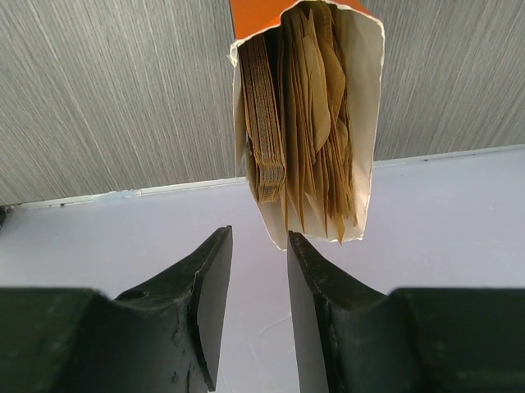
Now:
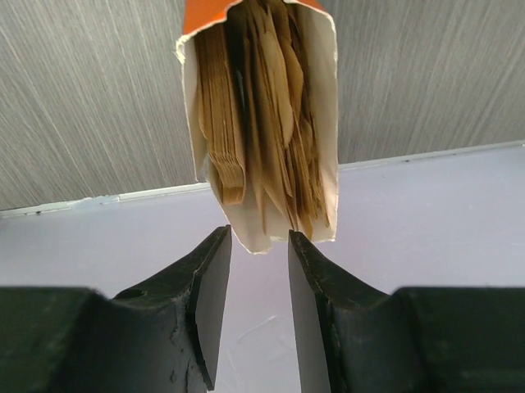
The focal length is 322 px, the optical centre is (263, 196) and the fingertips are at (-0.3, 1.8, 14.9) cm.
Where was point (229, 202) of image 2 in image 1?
[264, 200]
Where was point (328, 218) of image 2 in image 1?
[357, 217]
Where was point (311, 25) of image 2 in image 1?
[352, 28]
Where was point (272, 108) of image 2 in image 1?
[304, 110]
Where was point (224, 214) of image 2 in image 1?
[259, 211]
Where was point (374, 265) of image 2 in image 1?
[394, 264]
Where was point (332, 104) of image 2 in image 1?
[372, 107]
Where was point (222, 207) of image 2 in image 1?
[258, 204]
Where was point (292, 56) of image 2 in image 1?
[334, 59]
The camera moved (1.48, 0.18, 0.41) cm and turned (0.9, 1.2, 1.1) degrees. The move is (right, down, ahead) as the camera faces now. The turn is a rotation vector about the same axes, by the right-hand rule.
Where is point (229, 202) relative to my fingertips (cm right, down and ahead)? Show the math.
In image 1: (264, 200)
Lens distortion: small
With the camera's turn undone = (264, 200) rotated by (-0.9, -1.2, -1.1) degrees = (257, 205)
Shift in x = 257 − 229 = 28 px
Pixels from centre = 257 − 263 = -6 px
Depth = (focal length × move right − pixels from centre × move ahead) ÷ shift = (322 × 1.48 − (-6) × 0.41) ÷ 28 = (476.56 − (-2.46)) ÷ 28 = 479.02 ÷ 28 = 17.1 cm
Right of the camera = (x − centre x) × depth ÷ focal length = (229 − 263) × 17.1 ÷ 322 = -1.8 cm
Down from the camera = (y − centre y) × depth ÷ focal length = (202 − 196) × 17.1 ÷ 322 = 0.3 cm
Offset = (right, down, depth) − fingertips = (-1.8, 0.3, 17.1) − (-0.3, 1.8, 14.9) = (-1.5, -1.5, 2.2) cm
Is that point where the fingertips would close? no
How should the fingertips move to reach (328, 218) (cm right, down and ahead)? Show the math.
In image 1: (357, 217)
Lens distortion: small
With the camera's turn undone = (357, 217) rotated by (-0.9, -1.2, -1.1) degrees = (350, 220)
Shift in x = 350 − 328 = 22 px
Pixels from centre = 350 − 263 = 87 px
Depth = (focal length × move right − pixels from centre × move ahead) ÷ shift = (322 × 1.48 − 87 × 0.41) ÷ 22 = (476.56 − 35.67) ÷ 22 = 440.89 ÷ 22 = 20.0 cm
Right of the camera = (x − centre x) × depth ÷ focal length = (328 − 263) × 20.0 ÷ 322 = 4.0 cm
Down from the camera = (y − centre y) × depth ÷ focal length = (218 − 196) × 20.0 ÷ 322 = 1.4 cm
Offset = (right, down, depth) − fingertips = (4.0, 1.4, 20.0) − (-0.3, 1.8, 14.9) = (4.3, -0.4, 5.1) cm
Is that point where the fingertips would close? no
